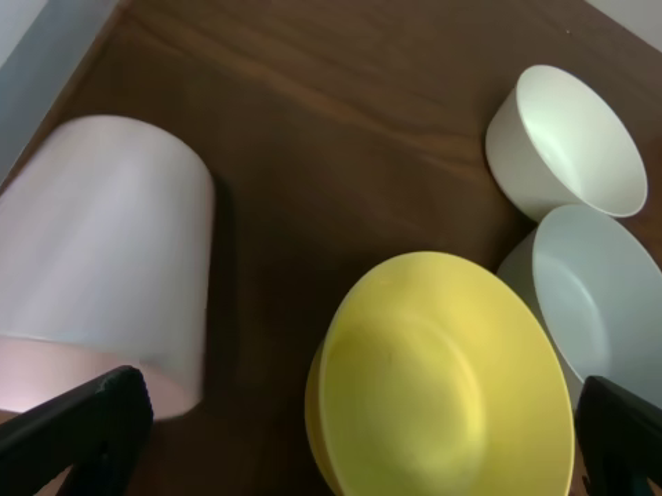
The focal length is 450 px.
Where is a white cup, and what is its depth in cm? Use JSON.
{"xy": [560, 146], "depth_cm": 35.1}
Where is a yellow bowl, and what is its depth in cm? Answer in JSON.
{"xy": [437, 407], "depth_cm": 21.5}
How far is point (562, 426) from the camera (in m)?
0.189
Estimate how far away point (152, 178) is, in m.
0.154
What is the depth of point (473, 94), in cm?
33.9
